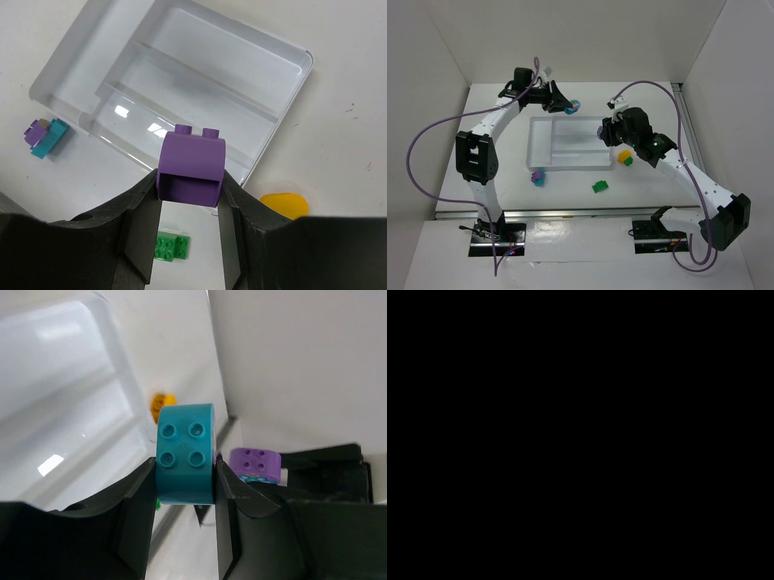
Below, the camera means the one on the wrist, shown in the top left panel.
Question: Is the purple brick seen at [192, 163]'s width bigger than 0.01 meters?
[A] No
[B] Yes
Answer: B

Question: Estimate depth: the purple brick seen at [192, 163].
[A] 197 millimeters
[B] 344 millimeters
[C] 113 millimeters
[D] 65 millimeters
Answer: C

